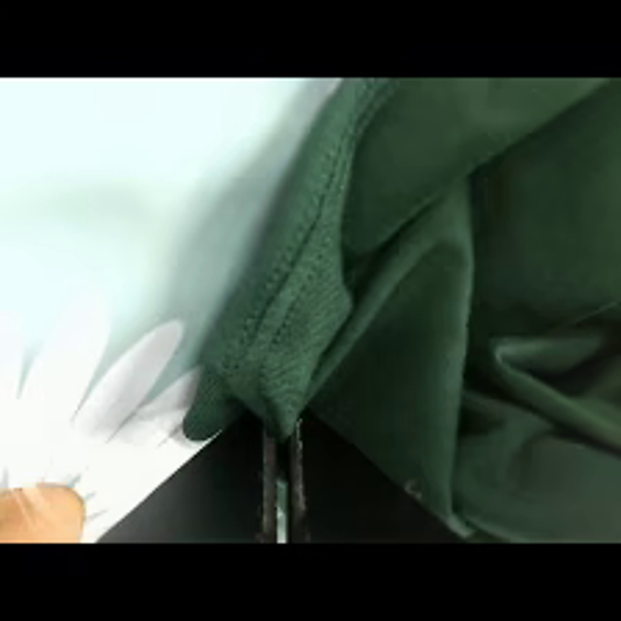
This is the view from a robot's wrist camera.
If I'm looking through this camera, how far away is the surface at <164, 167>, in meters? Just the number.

0.107

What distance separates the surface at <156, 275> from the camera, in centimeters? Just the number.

11.7

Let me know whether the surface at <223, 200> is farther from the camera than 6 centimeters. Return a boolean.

True

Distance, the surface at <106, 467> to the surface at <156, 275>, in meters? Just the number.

0.045

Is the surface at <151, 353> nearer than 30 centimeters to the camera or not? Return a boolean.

True

